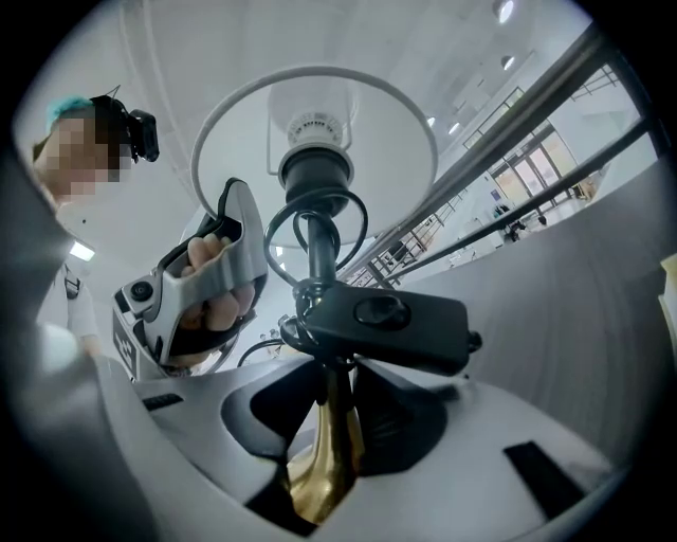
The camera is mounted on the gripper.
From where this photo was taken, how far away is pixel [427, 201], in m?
0.533 m

